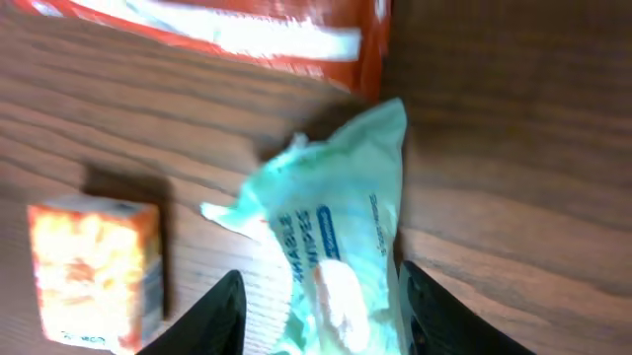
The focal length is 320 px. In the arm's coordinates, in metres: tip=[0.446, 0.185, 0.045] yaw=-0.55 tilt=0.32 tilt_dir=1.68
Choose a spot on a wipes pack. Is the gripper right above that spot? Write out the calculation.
Wipes pack: at (321, 195)
Spot straight below the gripper: (321, 271)
Gap right in the picture ~ -0.001 m
Gap up in the picture ~ 0.026 m
Picture right, in the arm's axes = (cos(yaw), sin(yaw)) = (cos(-0.55), sin(-0.55)) = (0.853, -0.523)
Picture up, in the arm's axes = (-sin(yaw), cos(yaw)) = (0.523, 0.853)
Move = gap right * picture right + gap up * picture up = -0.001 * (0.853, -0.523) + 0.026 * (0.523, 0.853) = (0.013, 0.023) m
Goal = tip + move = (0.446, 0.185) + (0.013, 0.023) = (0.459, 0.208) m
Length of the move = sqrt(0.013**2 + 0.023**2) = 0.026 m
Lined up (within 0.02 m)? 0.026 >= 0.02, so no
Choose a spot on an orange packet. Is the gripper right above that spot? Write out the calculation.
Orange packet: at (95, 235)
Spot straight below the gripper: (321, 271)
Gap right in the picture ~ -0.100 m
Gap up in the picture ~ 0.002 m
Picture right, in the arm's axes = (cos(yaw), sin(yaw)) = (cos(-0.55), sin(-0.55)) = (0.853, -0.523)
Picture up, in the arm's axes = (-sin(yaw), cos(yaw)) = (0.523, 0.853)
Move = gap right * picture right + gap up * picture up = -0.100 * (0.853, -0.523) + 0.002 * (0.523, 0.853) = (-0.084, 0.054) m
Goal = tip + move = (0.446, 0.185) + (-0.084, 0.054) = (0.362, 0.239) m
Length of the move = sqrt((-0.084)**2 + 0.054**2) = 0.100 m
Lined up (within 0.02 m)? 0.100 >= 0.02, so no
